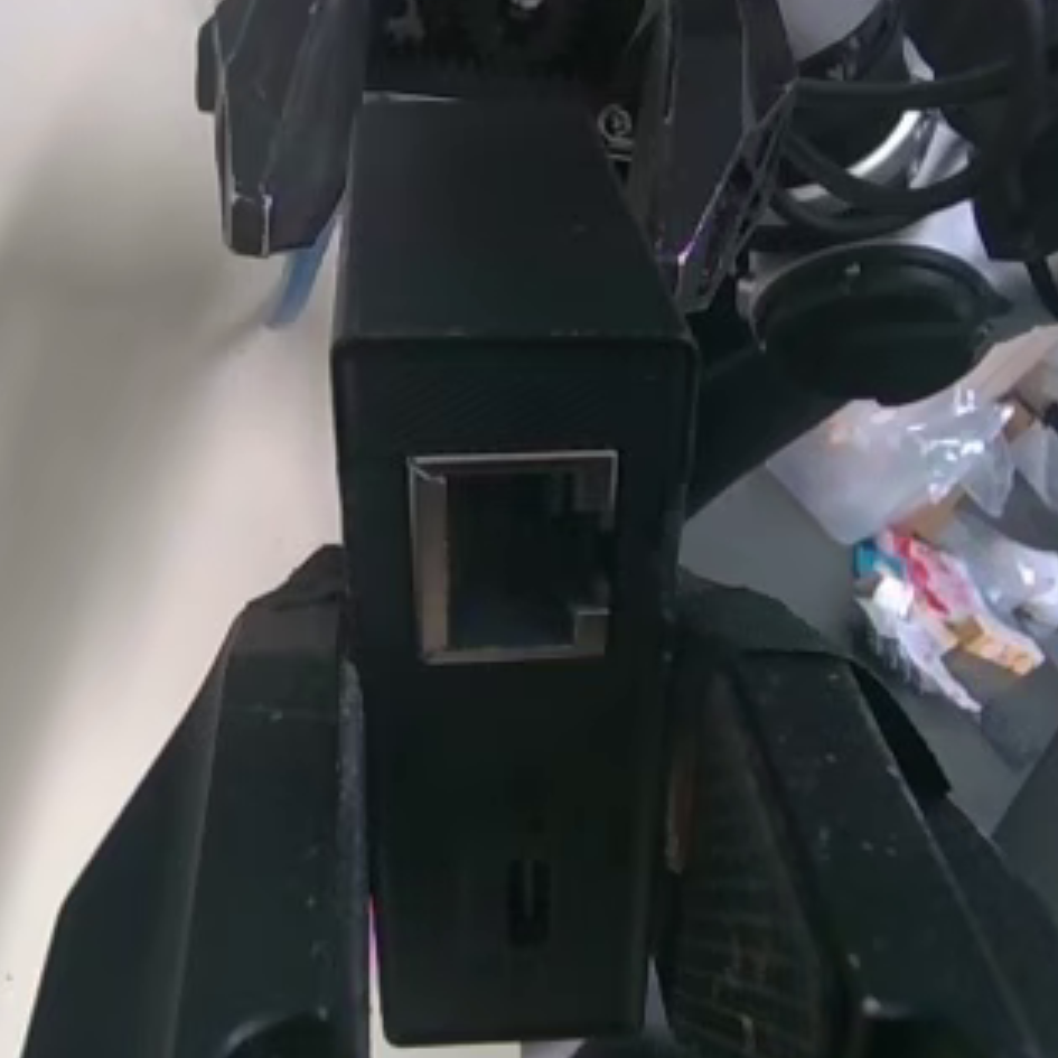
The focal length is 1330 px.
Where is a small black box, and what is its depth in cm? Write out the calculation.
Position in the image: (512, 364)
Edges: (350, 570), (673, 570)
Size in pixels = 673 - 350 = 323 px
Actual size ≈ 1.9 cm
Depth = focal length · actual size / size in pixels = 1330 · 1.9 / 323 = 7.8 cm
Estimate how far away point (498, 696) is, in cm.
8.3
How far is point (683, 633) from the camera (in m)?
0.085
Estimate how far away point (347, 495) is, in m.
0.080
